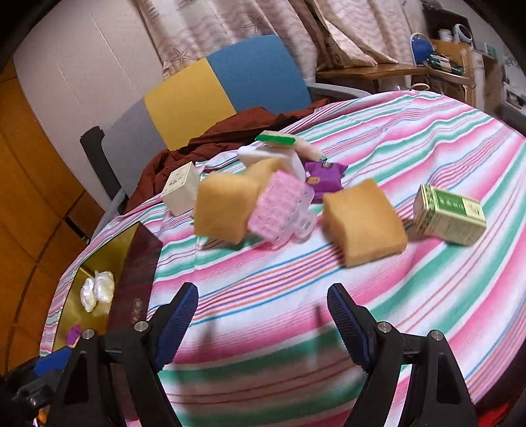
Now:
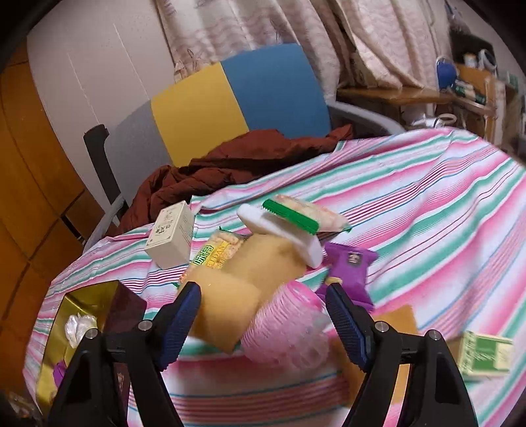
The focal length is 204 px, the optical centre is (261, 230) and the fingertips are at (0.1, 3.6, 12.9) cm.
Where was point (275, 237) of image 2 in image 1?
[267, 159]
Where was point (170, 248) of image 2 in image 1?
[183, 193]
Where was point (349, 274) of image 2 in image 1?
[324, 173]
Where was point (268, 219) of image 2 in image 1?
[260, 150]
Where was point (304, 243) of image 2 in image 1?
[288, 156]
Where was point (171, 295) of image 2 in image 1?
[185, 230]
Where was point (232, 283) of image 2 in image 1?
[238, 177]
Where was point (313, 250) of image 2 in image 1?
[295, 164]
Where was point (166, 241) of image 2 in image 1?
[180, 186]
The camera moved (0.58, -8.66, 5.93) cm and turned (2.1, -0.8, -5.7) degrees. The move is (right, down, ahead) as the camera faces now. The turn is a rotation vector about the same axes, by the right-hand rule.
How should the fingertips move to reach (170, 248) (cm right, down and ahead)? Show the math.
Same point in image 1: (183, 193)
Lens distortion: too large to triangulate
Depth by eye: about 25.3 cm
Right of the camera: about -12.2 cm
Down from the camera: about 2.5 cm
From the fingertips = (right, down, depth) - fingertips = (-12.2, 2.5, 25.3) - (0.1, 3.6, 12.9) = (-12.3, -1.1, 12.4) cm
Would closing now pinch that exact spot? no
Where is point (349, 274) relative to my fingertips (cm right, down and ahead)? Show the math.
Same point in image 1: (324, 173)
Lens distortion: too large to triangulate
Depth by eye: about 15.9 cm
Right of the camera: about 7.5 cm
Down from the camera: about 3.7 cm
From the fingertips = (right, down, depth) - fingertips = (7.5, 3.7, 15.9) - (0.1, 3.6, 12.9) = (7.4, 0.1, 3.0) cm
Would closing now pinch that exact spot? no
